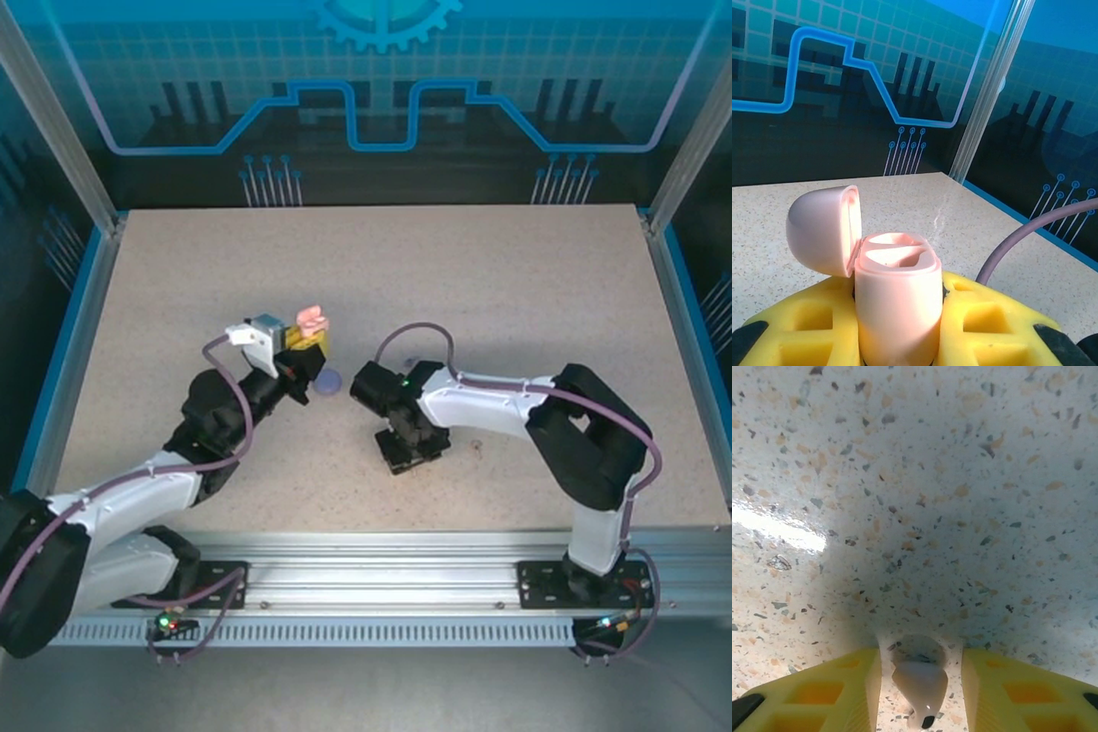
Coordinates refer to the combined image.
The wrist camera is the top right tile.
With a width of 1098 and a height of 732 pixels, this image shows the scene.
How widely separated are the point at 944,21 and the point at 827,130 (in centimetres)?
35.7

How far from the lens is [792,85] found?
1.681 feet

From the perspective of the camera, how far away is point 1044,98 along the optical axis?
0.759 meters

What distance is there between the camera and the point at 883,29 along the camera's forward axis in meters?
0.578

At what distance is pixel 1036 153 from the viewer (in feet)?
2.571

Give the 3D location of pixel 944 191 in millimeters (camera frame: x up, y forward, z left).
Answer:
(-23, 786, -76)

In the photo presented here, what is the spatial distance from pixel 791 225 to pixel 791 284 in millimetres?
346

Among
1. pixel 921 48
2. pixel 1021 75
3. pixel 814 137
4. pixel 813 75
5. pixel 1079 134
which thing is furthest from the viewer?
pixel 1021 75

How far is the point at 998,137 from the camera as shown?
856 millimetres

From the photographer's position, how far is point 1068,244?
0.739 metres

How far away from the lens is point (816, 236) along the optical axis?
6.5 centimetres

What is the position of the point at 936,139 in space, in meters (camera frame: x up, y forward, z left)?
(0.122, 0.832, -0.059)

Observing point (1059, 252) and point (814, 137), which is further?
point (1059, 252)

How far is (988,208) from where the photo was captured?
77.0 cm

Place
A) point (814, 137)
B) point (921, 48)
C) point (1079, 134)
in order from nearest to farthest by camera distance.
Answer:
point (814, 137), point (921, 48), point (1079, 134)

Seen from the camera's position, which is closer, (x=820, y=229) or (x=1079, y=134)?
(x=820, y=229)

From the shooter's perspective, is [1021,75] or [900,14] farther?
[1021,75]

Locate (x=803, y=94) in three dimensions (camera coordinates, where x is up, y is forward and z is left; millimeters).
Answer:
(163, 535, 205)

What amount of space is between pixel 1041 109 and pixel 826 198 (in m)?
0.797

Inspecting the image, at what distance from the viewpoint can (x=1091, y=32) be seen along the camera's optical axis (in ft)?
2.220

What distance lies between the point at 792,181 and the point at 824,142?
102 mm

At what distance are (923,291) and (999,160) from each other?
2.738 ft
